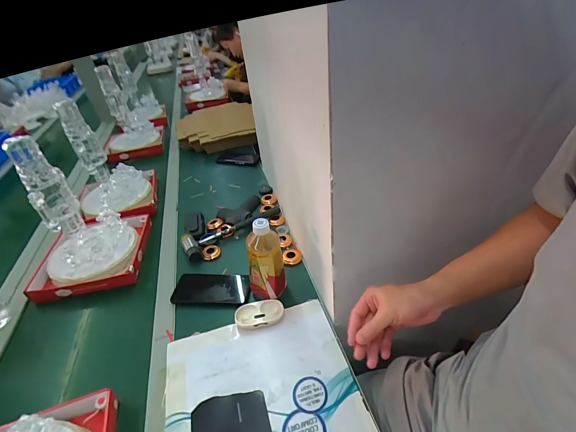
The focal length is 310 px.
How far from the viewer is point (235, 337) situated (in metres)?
0.576

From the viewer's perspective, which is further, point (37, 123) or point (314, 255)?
point (37, 123)

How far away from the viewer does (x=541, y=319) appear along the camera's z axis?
0.270 m

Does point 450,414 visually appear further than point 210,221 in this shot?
No

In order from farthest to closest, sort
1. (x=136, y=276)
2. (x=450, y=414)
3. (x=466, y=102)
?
(x=136, y=276), (x=466, y=102), (x=450, y=414)

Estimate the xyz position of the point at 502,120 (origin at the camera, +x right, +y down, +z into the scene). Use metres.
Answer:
(0.304, -0.135, 0.438)

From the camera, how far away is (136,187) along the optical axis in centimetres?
87.5

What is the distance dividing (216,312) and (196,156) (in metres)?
0.618

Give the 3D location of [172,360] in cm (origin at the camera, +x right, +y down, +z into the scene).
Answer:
(-19.9, 24.9, 54.2)

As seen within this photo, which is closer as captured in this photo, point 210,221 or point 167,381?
point 167,381

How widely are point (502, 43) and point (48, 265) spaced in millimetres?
916

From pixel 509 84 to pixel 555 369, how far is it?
0.350 meters

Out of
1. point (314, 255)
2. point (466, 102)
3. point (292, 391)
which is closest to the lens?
point (466, 102)

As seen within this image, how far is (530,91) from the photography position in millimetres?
419

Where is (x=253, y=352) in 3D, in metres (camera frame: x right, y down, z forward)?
(-0.059, 0.237, 0.547)

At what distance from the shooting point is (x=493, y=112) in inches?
16.94

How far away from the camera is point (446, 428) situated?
375 mm

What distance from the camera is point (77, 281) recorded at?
0.674 m

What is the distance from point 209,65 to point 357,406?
55.70 inches

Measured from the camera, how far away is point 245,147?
1086 mm

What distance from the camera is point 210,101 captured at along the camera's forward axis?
1317 mm

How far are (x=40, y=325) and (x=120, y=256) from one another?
0.232 metres

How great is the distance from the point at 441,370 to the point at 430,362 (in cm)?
2.4
